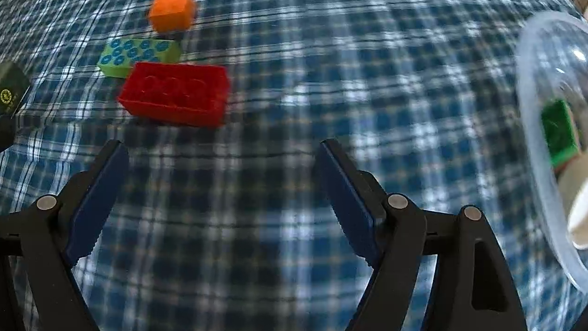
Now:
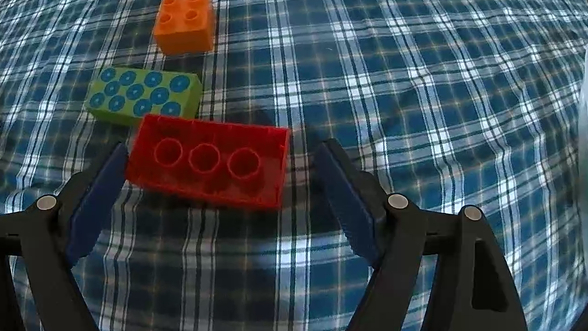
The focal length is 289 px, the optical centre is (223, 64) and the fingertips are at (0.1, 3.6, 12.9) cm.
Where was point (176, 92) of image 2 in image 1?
[159, 51]
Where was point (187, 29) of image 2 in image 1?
[172, 11]
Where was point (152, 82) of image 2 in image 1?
[144, 46]
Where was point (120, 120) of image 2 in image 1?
[122, 74]
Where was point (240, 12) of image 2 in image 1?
[215, 2]
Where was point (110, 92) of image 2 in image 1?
[116, 54]
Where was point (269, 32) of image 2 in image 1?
[233, 15]
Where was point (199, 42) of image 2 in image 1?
[180, 21]
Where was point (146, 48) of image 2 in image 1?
[145, 28]
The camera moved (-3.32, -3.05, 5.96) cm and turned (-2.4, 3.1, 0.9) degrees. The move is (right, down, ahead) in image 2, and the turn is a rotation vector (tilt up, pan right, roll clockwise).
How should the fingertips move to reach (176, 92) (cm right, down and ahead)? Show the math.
Match in image 1: (159, 51)
Lens distortion: small
With the camera's turn undone = (159, 51) rotated by (2.4, -3.1, -0.9) degrees = (142, 40)
Shift in y = 40 - 92 = -52 px
Pixels from centre = 40 - 64 = -24 px
Depth = (focal length * move down - pixels from centre * move ahead) / shift = (289 * (-3.05) - (-24) * 5.96) / (-52) = (-881.45 - (-143.04)) / (-52) = -738.41 / (-52) = 14.2 cm
Right of the camera = (x - centre x) * depth / focal length = (176 - 223) * 14.2 / 289 = -2.3 cm
Down from the camera = (y - centre y) * depth / focal length = (92 - 64) * 14.2 / 289 = 1.4 cm
Offset = (right, down, depth) - fingertips = (-2.3, 1.4, 14.2) - (0.1, 3.6, 12.9) = (-2.4, -2.2, 1.3) cm
Between the fingers? no
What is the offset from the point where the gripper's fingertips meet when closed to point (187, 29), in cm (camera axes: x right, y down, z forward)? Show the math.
Match in image 1: (172, 11)
Lens distortion: small
With the camera's turn undone = (172, 11) rotated by (2.4, -3.1, -0.9) degrees = (154, -1)
Shift in x = 154 - 187 = -33 px
Pixels from centre = 154 - 223 = -69 px
Depth = (focal length * move right - pixels from centre * move ahead) / shift = (289 * (-3.32) - (-69) * 5.96) / (-33) = (-959.48 - (-411.24)) / (-33) = -548.24 / (-33) = 16.6 cm
Right of the camera = (x - centre x) * depth / focal length = (187 - 223) * 16.6 / 289 = -2.1 cm
Down from the camera = (y - centre y) * depth / focal length = (29 - 64) * 16.6 / 289 = -2.0 cm
Offset = (right, down, depth) - fingertips = (-2.1, -2.0, 16.6) - (0.1, 3.6, 12.9) = (-2.2, -5.6, 3.7) cm
Between the fingers? no
